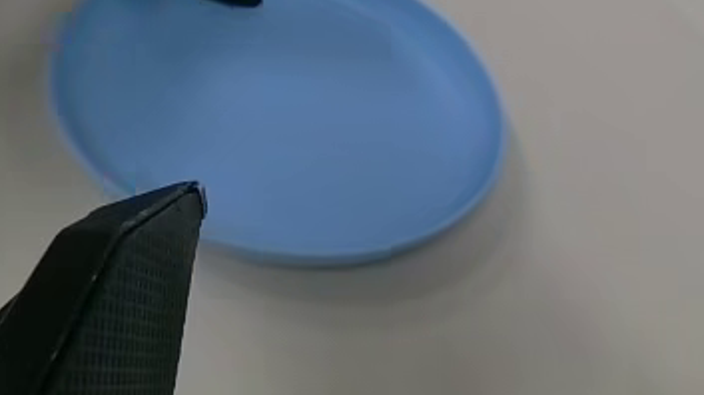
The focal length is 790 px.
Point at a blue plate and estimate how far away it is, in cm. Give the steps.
Location: (332, 110)
Edge pixels: (62, 28), (495, 178)
Span in pixels = √((495 - 62)² + (178 - 28)²) = 458 px
Real span ≈ 18.7 cm
Depth = focal length × real span / span in pixels = 790 × 18.7 / 458 = 32.3 cm
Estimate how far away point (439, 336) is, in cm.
27.9
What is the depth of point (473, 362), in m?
0.275
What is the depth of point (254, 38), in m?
0.359
